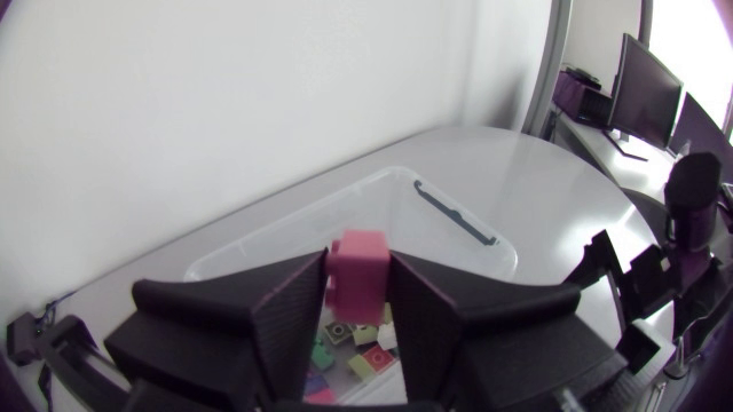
Between the spot at pixel x=411, y=68 and the spot at pixel x=272, y=134, the nearer to the camera turns out to be the spot at pixel x=272, y=134.
Comparing how far the spot at pixel x=293, y=128 and the spot at pixel x=395, y=73 are from the camera, the farther is the spot at pixel x=395, y=73.
The z-distance from the camera to the spot at pixel x=526, y=15 is 79.8 cm.
